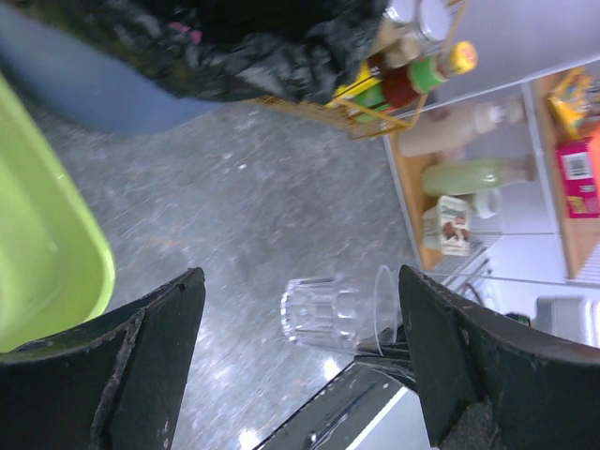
[request] The spot at column 82, row 307 and the spot at column 255, row 131: distance? Report lengths in centimetres.
[reply] 29.6 centimetres
[request] Compute the norm of the vector from the spot at column 3, row 93 to the spot at column 326, row 60. Report lengths in centimetres.
[reply] 24.4 centimetres
[request] I'm checking: the spot at column 104, row 58 further than 10 centimetres from the camera? (yes/no)
[reply] yes
[request] How far is the spot at column 3, row 93 from me, looking through this camera? Report lengths in centimetres.
[reply] 26.8 centimetres
[request] What's the camera's distance to the spot at column 326, row 60? Report lengths in centimetres.
[reply] 20.0 centimetres
